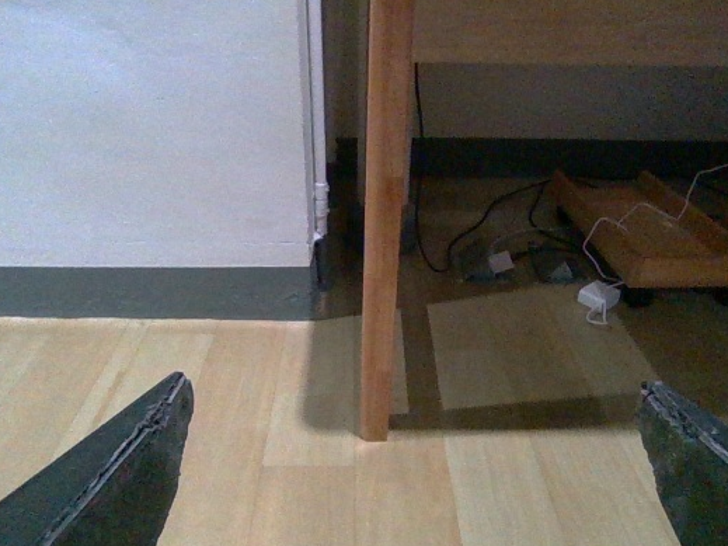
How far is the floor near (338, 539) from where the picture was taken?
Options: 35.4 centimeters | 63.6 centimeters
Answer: 63.6 centimeters
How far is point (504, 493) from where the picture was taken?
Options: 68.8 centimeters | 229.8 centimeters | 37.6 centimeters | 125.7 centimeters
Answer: 68.8 centimeters
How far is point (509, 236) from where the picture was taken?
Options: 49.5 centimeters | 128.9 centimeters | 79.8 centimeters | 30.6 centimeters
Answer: 128.9 centimeters
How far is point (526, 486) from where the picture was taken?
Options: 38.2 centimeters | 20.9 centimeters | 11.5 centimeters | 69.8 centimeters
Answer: 69.8 centimeters
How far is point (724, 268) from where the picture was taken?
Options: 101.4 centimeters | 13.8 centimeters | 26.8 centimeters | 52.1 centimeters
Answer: 101.4 centimeters
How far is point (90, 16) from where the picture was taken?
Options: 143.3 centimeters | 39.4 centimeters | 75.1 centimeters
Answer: 75.1 centimeters
